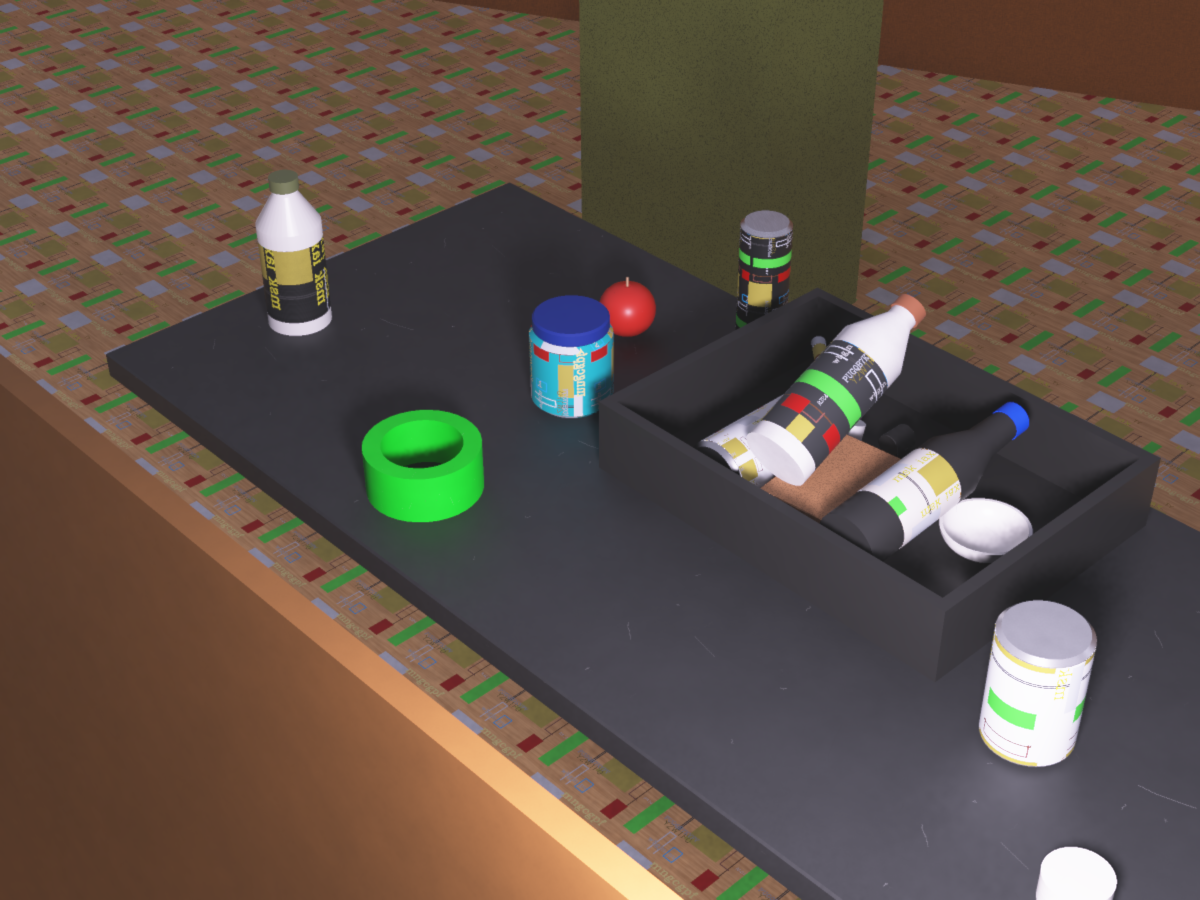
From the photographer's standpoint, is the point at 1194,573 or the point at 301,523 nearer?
the point at 1194,573

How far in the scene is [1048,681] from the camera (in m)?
1.295

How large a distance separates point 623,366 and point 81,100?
10.376 ft

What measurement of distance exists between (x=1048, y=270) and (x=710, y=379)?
2303mm

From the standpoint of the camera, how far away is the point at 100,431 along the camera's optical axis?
10.980ft

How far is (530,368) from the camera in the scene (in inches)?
68.26

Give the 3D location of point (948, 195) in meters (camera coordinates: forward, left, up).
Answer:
(4.103, -0.808, 0.590)

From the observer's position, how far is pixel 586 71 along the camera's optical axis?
3.560m

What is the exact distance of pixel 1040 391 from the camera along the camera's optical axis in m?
3.442

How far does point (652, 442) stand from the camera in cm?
158.6

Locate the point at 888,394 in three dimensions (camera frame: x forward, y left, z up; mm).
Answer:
(1756, -286, 55)

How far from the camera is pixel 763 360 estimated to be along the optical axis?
1756 millimetres

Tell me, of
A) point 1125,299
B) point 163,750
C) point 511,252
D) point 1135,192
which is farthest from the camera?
point 1135,192

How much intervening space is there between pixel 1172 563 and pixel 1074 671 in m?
0.305

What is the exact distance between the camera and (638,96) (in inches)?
136.80

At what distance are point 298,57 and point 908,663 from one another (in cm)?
369.6

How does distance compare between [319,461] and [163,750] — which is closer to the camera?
[163,750]
